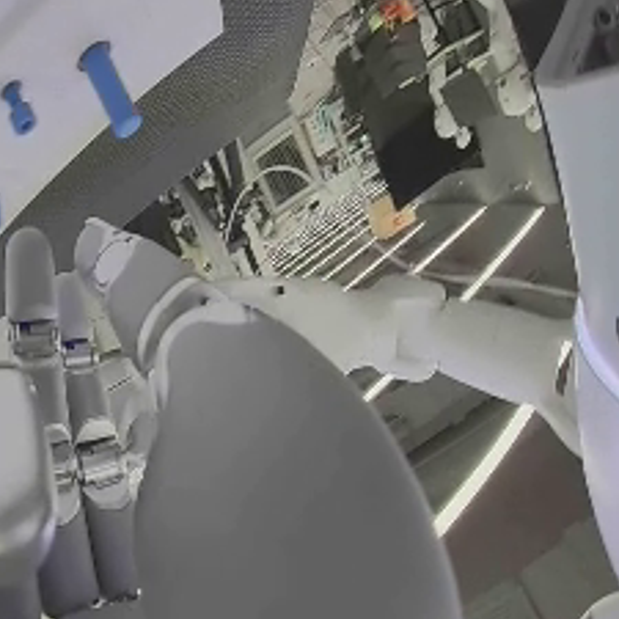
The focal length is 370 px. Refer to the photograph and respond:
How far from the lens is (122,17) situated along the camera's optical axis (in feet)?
0.530

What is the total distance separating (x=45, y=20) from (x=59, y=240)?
360 mm

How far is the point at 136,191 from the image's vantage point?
478 mm

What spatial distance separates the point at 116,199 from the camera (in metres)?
0.449

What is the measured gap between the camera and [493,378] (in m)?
0.486

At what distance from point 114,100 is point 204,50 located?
140 millimetres

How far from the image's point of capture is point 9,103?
0.433 ft

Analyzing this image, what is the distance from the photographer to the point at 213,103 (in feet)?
1.298

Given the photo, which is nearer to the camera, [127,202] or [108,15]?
[108,15]

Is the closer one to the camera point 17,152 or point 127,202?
point 17,152

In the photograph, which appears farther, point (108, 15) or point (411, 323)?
point (411, 323)

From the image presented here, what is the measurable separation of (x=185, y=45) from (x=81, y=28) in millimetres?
108

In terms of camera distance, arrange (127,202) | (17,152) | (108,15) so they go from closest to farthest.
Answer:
(108,15) < (17,152) < (127,202)

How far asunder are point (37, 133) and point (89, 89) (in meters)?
0.041

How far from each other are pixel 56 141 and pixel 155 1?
0.366ft

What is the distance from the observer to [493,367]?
0.483m

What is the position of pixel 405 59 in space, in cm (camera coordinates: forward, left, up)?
(162.3, -48.9, 89.1)

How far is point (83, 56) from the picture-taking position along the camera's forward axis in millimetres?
160

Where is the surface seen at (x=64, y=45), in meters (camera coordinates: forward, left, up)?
(0.142, 0.108, 0.111)

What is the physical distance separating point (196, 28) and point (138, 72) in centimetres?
4.8

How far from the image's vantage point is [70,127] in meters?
0.213

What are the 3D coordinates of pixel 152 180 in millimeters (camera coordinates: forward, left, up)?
(485, 209, 152)

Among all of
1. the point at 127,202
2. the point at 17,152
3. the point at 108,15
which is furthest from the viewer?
the point at 127,202
